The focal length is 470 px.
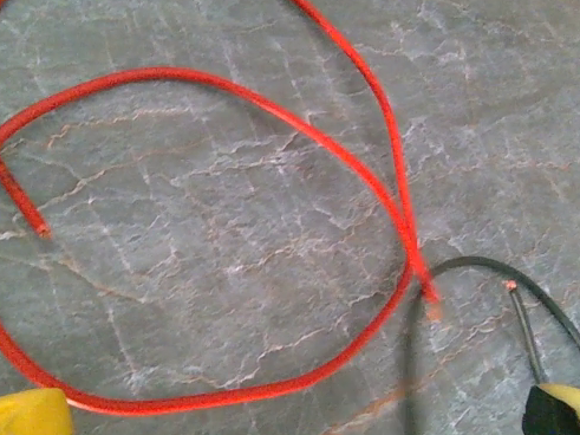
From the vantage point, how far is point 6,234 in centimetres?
11.4

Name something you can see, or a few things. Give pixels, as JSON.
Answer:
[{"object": "black cable", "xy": [414, 428]}, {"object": "red cable", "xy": [189, 398]}]

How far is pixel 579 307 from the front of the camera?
19.0 centimetres

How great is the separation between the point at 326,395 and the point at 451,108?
126mm

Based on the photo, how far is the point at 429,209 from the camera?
172 millimetres

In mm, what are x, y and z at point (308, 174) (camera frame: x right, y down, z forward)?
(6, -14, 155)

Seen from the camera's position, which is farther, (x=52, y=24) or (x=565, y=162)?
(x=565, y=162)

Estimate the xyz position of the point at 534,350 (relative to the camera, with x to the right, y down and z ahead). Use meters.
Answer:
(0.092, 0.050, 0.172)

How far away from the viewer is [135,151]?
13.4 centimetres

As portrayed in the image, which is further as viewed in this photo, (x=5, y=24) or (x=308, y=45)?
(x=308, y=45)

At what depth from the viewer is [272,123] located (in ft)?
0.509

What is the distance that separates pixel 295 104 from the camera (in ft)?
0.528

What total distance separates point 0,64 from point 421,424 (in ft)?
0.532

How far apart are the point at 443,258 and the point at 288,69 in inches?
3.43

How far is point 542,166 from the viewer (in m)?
0.206

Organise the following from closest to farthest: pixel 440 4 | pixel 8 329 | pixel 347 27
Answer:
pixel 8 329 < pixel 347 27 < pixel 440 4

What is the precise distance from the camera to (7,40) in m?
0.128

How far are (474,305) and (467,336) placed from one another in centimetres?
1.2
